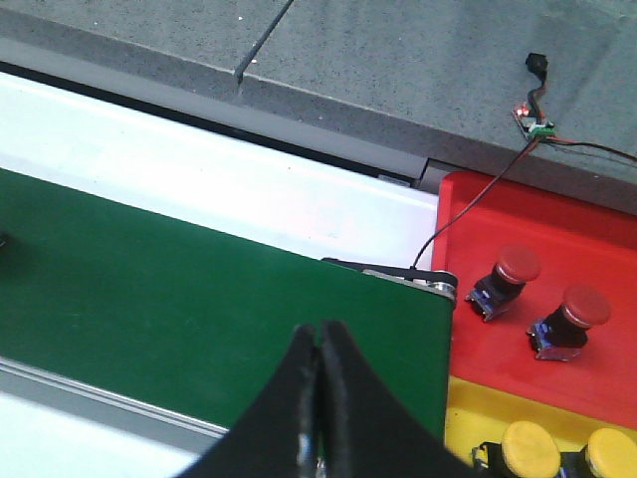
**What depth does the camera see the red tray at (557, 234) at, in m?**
0.556m

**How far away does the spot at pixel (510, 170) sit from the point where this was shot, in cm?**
51.6cm

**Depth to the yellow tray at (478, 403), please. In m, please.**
0.403m

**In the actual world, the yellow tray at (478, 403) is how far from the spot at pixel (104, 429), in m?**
0.291m

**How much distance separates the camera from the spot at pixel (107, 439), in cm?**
36.1cm

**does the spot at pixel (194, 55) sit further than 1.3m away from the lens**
no

